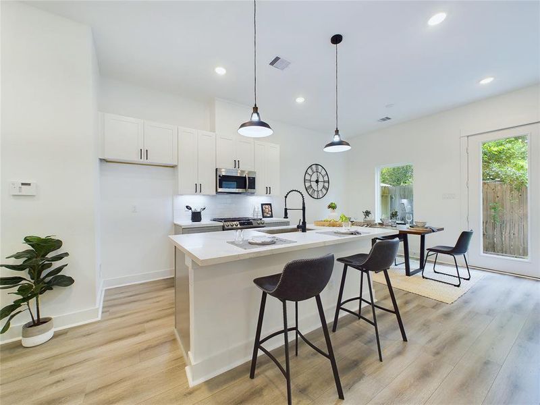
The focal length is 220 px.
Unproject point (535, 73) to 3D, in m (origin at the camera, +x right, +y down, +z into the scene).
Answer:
(3.87, -1.88, 3.19)

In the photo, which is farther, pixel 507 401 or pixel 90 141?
pixel 90 141

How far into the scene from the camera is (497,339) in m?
2.02

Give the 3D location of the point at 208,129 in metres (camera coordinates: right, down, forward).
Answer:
(-1.17, -1.39, 4.15)

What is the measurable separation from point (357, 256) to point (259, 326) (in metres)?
1.20

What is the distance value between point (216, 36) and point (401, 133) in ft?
15.1

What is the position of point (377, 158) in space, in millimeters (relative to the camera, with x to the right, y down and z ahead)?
(2795, -1148, 5672)

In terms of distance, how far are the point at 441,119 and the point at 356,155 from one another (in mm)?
2045

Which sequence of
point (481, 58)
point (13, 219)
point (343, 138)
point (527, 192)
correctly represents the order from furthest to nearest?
point (343, 138) → point (527, 192) → point (481, 58) → point (13, 219)

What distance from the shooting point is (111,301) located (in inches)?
110

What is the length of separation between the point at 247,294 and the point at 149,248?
2503mm

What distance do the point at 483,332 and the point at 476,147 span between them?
3491 millimetres

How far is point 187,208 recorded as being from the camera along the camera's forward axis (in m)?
3.77

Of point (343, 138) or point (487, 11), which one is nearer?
point (487, 11)

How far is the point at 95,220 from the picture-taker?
2.44 metres

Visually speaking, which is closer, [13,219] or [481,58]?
[13,219]

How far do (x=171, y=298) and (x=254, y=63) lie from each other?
10.9 feet

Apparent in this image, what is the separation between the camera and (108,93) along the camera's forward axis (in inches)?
130

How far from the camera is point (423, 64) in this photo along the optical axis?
297 centimetres

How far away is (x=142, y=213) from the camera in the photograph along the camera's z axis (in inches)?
138

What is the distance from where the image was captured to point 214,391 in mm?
1473

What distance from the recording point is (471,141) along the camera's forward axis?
414 centimetres

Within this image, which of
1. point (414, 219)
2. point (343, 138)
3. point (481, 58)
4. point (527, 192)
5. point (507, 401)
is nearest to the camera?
point (507, 401)
